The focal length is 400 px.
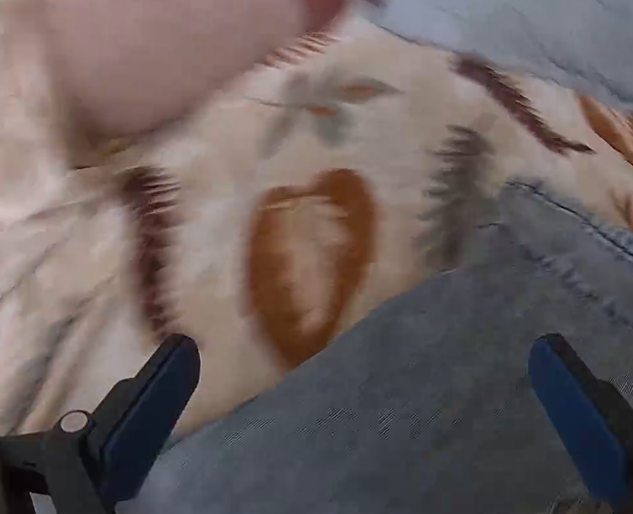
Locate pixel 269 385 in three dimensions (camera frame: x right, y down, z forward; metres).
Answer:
(-0.030, 0.079, 0.236)

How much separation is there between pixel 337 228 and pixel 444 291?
99mm

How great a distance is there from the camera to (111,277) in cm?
29.1

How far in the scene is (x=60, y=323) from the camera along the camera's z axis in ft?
0.899

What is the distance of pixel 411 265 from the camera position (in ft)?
0.891

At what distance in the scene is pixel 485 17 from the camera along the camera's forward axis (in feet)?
1.307

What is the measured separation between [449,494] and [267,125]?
35.3 centimetres

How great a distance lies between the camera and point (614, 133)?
0.320m

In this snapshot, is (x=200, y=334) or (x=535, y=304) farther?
(x=200, y=334)

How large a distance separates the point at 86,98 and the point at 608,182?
0.524 metres

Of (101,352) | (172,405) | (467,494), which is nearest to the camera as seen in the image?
(172,405)

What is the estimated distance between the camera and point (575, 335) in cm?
20.1

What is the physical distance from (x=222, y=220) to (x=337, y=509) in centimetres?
23.0

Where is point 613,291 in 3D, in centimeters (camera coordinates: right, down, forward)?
(18.8, 2.7, 20.4)

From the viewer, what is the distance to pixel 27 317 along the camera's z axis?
10.95 inches

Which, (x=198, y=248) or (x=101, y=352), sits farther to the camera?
(x=198, y=248)

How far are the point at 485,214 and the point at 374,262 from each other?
0.096 m

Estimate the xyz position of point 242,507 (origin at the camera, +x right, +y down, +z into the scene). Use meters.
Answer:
(-0.037, 0.117, 0.158)

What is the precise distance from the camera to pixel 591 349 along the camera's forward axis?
0.192m

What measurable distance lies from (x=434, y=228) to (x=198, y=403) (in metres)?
0.205

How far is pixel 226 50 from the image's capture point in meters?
0.437

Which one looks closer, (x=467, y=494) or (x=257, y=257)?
(x=467, y=494)

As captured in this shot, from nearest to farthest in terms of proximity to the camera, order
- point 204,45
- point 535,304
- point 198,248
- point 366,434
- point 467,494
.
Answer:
point 467,494 → point 366,434 → point 535,304 → point 198,248 → point 204,45
